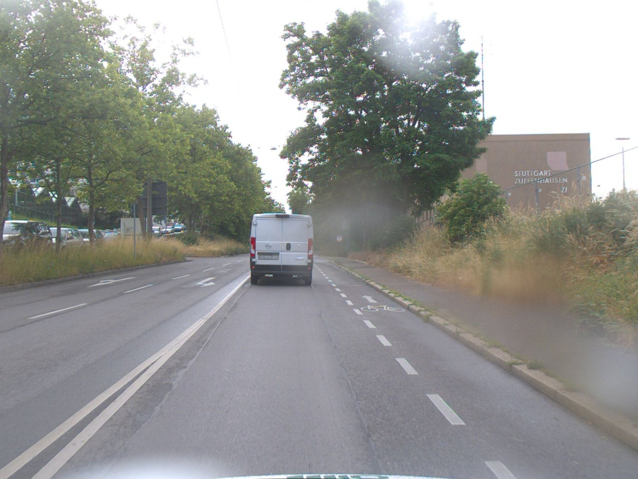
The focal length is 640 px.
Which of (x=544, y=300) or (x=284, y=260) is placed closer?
(x=544, y=300)

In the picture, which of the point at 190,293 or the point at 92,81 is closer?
the point at 190,293

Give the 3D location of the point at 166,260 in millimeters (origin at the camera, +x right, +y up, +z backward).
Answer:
(-8871, -1158, -37371)

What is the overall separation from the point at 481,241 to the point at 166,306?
30.8ft

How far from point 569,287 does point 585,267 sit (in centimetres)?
167

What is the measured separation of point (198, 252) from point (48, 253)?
3049 centimetres

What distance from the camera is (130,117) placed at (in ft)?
60.2

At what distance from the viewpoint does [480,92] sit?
3904cm

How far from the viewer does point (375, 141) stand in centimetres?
4066

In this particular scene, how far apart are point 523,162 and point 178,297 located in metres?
49.7

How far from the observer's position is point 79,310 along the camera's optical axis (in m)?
13.4

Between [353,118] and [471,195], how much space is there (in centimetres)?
1770

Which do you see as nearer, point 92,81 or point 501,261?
point 501,261

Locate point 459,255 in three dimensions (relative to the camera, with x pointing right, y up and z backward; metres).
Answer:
(4.60, -0.50, -21.15)

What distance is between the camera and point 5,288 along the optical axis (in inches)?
715

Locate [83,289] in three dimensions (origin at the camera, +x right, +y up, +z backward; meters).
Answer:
(-6.95, -1.40, -18.86)

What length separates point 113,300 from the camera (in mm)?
15583

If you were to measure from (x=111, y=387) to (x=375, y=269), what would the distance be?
73.1ft

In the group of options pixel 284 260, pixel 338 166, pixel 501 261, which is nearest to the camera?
pixel 501 261

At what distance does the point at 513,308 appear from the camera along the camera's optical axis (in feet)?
41.9

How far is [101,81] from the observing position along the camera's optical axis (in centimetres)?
2092

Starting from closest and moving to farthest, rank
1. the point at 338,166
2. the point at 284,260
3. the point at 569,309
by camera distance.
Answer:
the point at 569,309, the point at 284,260, the point at 338,166

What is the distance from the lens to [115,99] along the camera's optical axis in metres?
21.5
